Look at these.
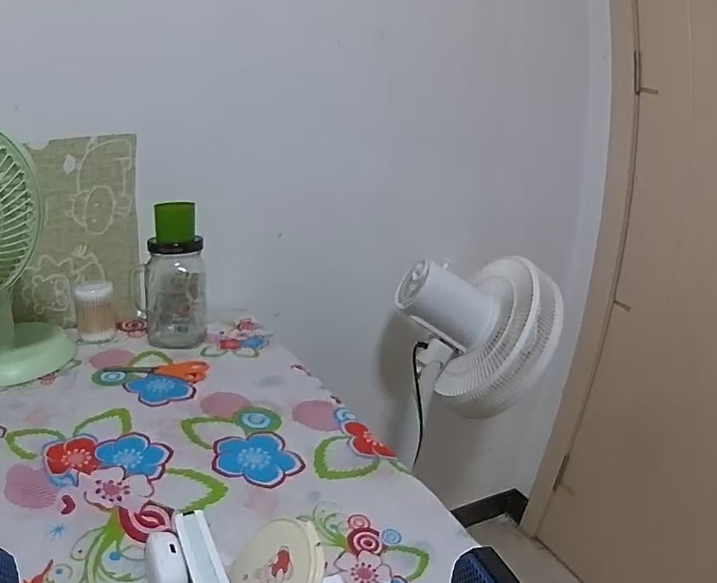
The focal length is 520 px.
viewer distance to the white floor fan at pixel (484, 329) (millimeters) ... 840
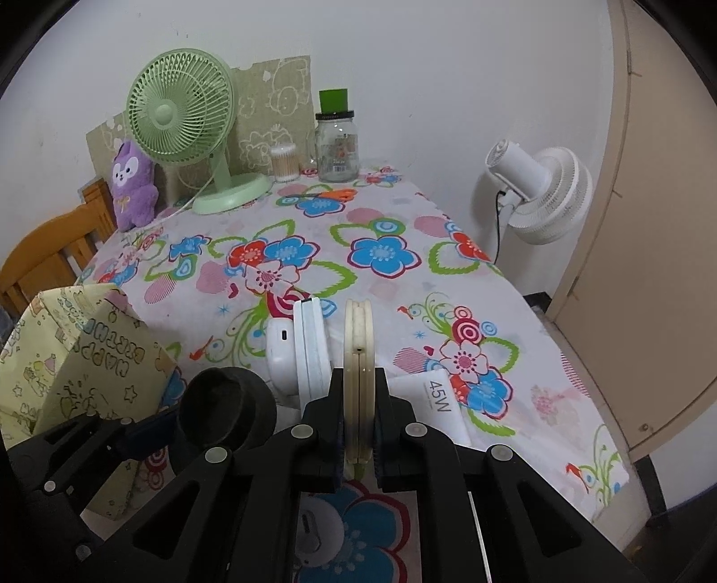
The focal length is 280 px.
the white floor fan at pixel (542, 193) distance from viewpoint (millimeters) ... 507
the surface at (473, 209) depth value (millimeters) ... 749
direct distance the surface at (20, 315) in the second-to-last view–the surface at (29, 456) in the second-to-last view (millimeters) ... 355
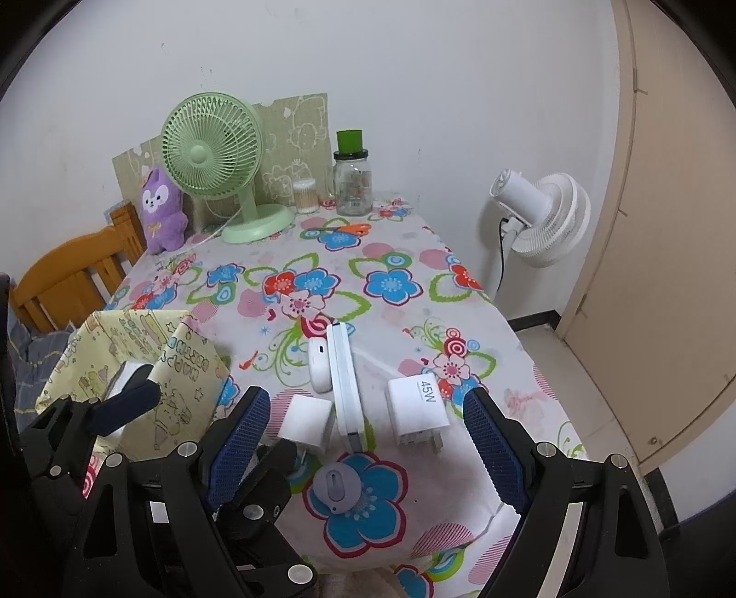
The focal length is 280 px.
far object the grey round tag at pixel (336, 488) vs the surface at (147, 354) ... surface at (147, 354)
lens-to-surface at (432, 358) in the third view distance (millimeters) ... 297
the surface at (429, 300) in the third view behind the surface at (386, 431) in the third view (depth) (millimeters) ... 129
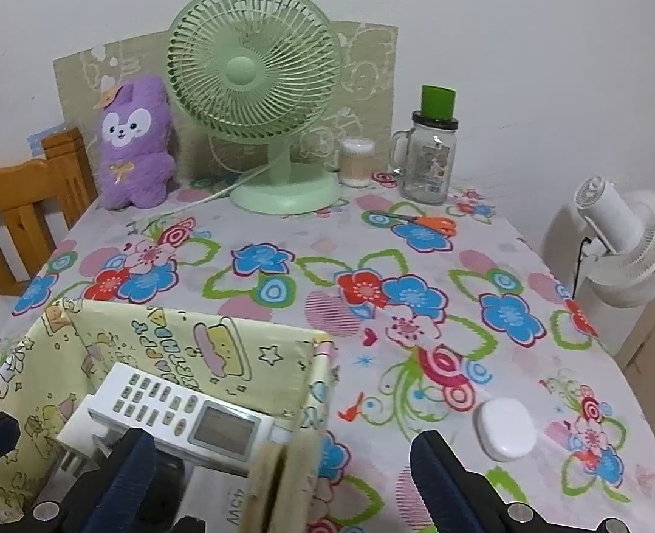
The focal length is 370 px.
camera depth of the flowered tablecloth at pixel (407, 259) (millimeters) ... 444
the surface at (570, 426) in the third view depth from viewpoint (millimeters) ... 214
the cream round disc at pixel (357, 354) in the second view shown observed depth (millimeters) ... 90
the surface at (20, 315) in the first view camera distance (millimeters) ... 646
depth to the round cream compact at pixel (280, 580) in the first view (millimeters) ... 257
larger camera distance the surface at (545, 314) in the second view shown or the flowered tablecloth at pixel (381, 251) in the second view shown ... surface at (545, 314) in the second view shown
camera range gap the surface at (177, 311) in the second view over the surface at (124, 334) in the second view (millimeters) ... 114
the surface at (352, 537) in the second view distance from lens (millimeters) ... 117
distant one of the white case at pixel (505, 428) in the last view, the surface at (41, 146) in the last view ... surface at (41, 146) in the last view
